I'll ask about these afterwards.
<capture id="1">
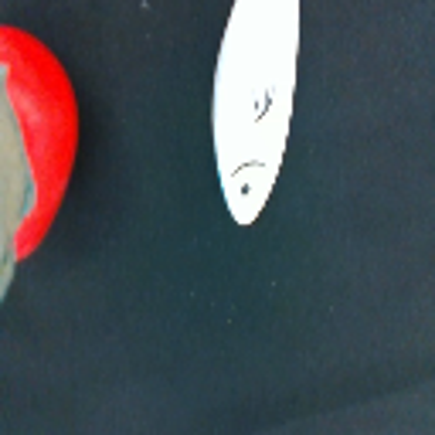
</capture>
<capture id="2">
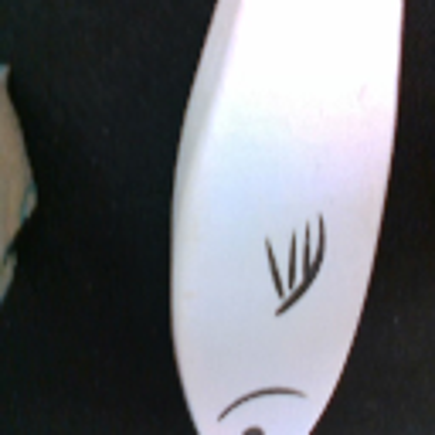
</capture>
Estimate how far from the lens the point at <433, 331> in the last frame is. Close to 4.0 inches.
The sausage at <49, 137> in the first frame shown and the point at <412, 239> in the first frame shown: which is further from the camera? The more distant is the point at <412, 239> in the first frame shown.
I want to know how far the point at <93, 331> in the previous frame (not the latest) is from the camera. I'd estimate 9.6 inches.
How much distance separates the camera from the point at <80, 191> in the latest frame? It's about 3.5 inches away.
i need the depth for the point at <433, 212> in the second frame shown That's 3.6 inches.
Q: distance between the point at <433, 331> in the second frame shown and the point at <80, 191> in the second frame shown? The distance is about 3.4 inches.
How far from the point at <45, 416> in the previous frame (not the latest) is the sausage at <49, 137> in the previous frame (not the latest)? Straight line: 6.2 inches.
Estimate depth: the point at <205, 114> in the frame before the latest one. The camera is 7.8 inches from the point at <205, 114> in the frame before the latest one.
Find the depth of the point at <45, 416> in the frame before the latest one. Somewhere near 10.6 inches.
